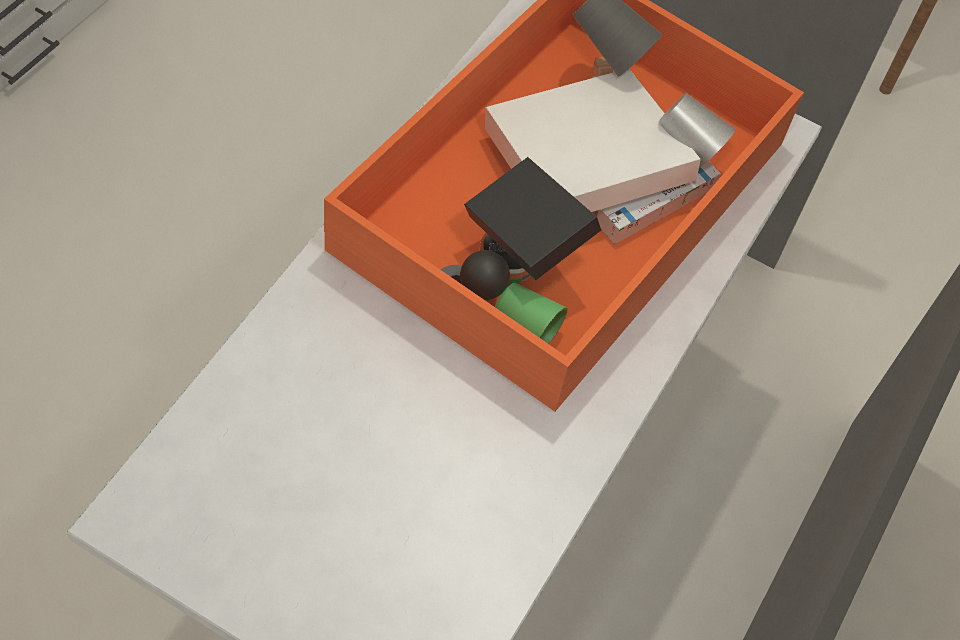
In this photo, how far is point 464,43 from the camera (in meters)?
3.130

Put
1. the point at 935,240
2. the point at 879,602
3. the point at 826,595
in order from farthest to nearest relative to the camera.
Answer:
1. the point at 935,240
2. the point at 879,602
3. the point at 826,595

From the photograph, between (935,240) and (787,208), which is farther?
(935,240)

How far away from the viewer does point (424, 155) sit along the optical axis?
203.4 centimetres

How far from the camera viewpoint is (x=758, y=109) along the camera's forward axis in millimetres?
2097

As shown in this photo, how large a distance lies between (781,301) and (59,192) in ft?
4.846

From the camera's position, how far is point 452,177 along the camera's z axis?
2042 mm

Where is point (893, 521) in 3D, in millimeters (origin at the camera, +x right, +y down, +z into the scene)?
(768, 374, 2596)

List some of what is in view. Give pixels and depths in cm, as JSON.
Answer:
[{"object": "box", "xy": [654, 205], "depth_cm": 199.9}]

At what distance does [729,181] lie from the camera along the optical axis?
1.945m

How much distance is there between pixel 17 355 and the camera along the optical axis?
261.9 cm

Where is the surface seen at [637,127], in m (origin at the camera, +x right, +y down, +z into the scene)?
(0.227, -0.277, 2.014)

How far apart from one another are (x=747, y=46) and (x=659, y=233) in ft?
2.006

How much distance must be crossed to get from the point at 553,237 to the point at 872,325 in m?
1.220

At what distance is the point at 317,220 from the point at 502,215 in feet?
3.385

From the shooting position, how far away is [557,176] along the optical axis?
194.3 centimetres

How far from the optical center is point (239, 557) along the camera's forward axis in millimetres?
1710

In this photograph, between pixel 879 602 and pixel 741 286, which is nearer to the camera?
pixel 879 602
